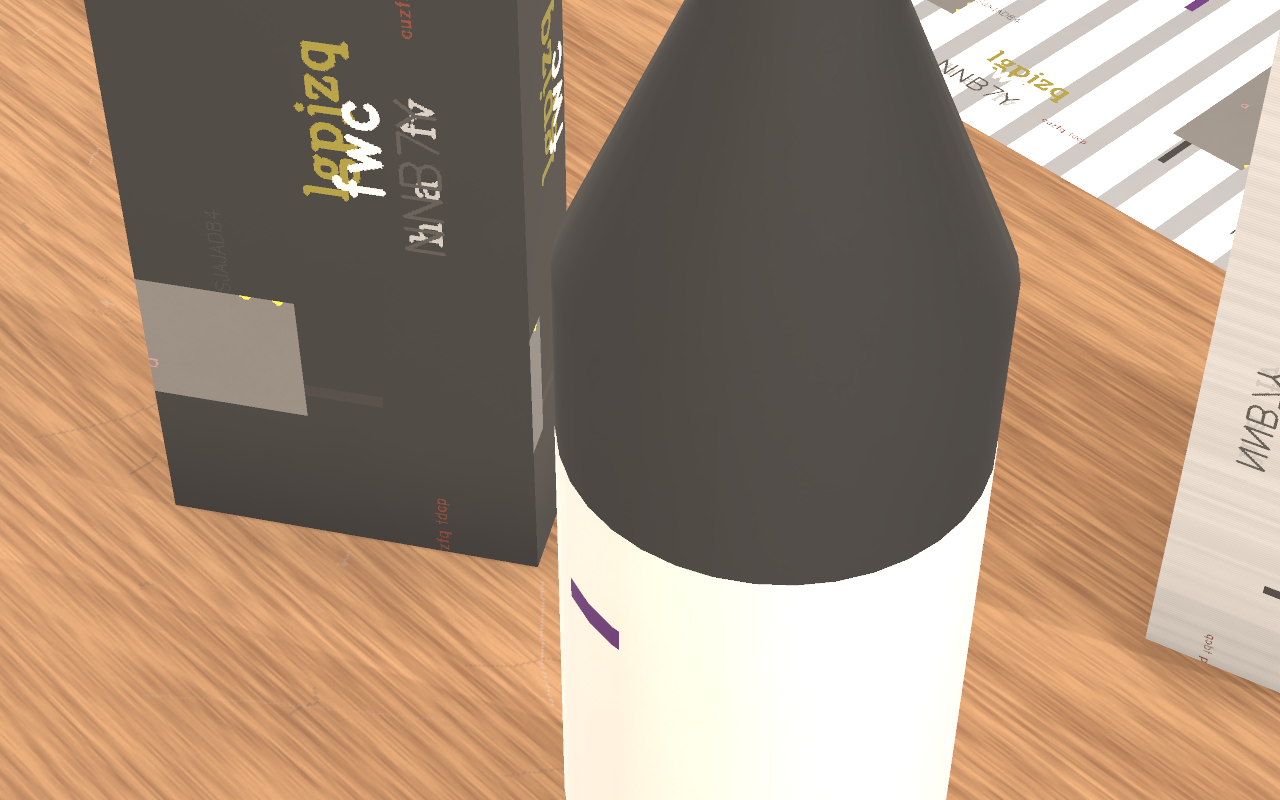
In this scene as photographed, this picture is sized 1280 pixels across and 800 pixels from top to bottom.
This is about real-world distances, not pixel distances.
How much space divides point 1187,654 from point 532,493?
0.160m

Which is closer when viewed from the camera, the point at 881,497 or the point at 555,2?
the point at 881,497

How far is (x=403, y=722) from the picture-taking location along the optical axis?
56.1 centimetres

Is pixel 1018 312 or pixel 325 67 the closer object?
pixel 325 67

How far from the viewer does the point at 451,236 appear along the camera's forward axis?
1.736 ft

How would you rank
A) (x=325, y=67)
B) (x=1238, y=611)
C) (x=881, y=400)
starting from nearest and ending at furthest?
(x=881, y=400) → (x=325, y=67) → (x=1238, y=611)

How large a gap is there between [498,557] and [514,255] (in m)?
0.098

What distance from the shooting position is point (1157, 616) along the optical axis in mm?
573

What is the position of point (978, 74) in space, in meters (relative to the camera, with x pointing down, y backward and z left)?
(-0.248, -1.846, -0.258)

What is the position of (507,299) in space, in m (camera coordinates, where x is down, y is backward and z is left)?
(-0.022, -0.538, 0.029)

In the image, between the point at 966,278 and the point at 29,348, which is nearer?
the point at 966,278

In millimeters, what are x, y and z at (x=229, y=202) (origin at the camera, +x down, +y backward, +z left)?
(-44, -537, 91)

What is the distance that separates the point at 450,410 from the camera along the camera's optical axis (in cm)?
56.6

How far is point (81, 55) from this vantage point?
2.476 feet

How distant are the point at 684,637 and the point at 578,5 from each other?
40.8cm

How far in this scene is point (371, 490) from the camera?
1.938 feet

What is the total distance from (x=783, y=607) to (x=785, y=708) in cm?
2.5

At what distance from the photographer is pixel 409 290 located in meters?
0.543

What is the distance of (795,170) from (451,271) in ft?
0.639

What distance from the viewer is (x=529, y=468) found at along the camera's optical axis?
57.3cm

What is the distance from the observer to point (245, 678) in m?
0.571

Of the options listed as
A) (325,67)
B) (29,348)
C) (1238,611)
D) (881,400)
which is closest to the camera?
(881,400)

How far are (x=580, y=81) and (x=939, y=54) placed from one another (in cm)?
115.9
